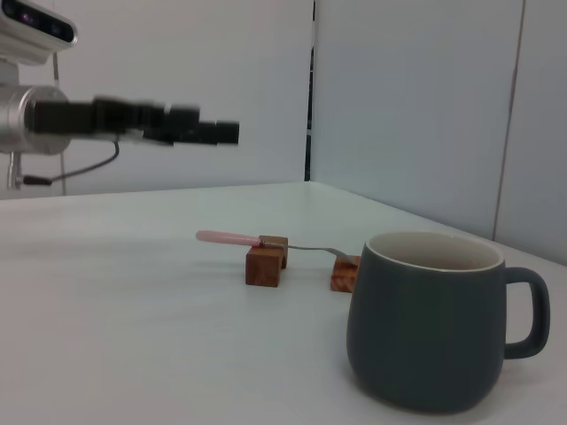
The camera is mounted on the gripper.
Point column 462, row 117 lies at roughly 67cm from the camera.
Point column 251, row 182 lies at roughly 91cm from the camera.
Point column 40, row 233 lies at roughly 60cm from the camera.
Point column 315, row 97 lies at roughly 93cm from the camera.
